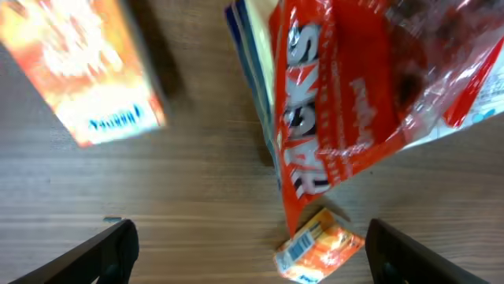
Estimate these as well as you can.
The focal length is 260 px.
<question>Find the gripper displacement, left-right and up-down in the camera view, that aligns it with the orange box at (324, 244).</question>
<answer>right by 6.3 centimetres / down by 10.4 centimetres</answer>
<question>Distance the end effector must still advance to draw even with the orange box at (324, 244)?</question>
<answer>8.8 centimetres</answer>
